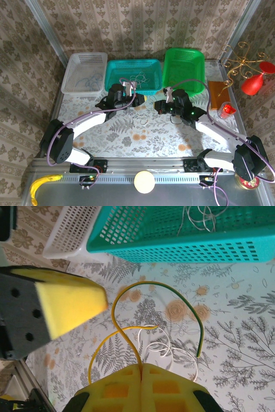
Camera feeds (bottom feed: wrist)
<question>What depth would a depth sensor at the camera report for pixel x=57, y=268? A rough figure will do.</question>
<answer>Approximately 681 mm.</answer>
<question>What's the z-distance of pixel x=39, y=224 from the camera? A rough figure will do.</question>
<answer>607 mm or so.</answer>
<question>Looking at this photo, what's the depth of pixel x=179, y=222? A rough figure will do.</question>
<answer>I'd say 349 mm.</answer>
